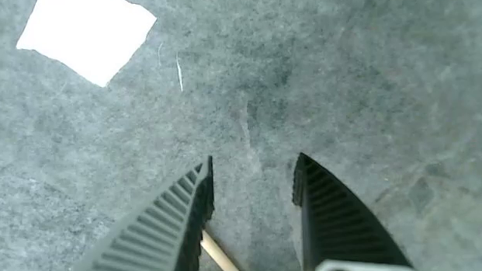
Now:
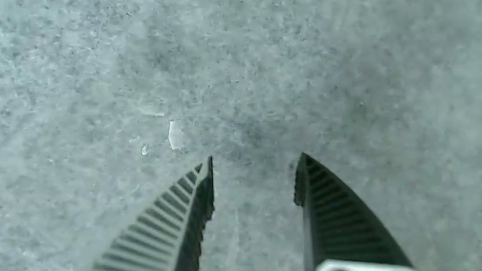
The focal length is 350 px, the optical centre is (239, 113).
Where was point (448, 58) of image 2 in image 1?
out of view
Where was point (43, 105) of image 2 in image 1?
out of view
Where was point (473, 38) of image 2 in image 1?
out of view
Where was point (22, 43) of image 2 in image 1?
out of view
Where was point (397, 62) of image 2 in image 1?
out of view
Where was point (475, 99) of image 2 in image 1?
out of view
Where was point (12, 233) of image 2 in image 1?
out of view
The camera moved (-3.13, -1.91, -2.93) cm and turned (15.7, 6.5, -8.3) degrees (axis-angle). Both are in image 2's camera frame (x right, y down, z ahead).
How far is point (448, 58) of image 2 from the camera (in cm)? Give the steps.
Match in image 1: out of view, so can't triangulate
Estimated depth ≈ 15.2 cm
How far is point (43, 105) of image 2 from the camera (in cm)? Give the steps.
Match in image 1: out of view, so can't triangulate
Estimated depth ≈ 14.2 cm
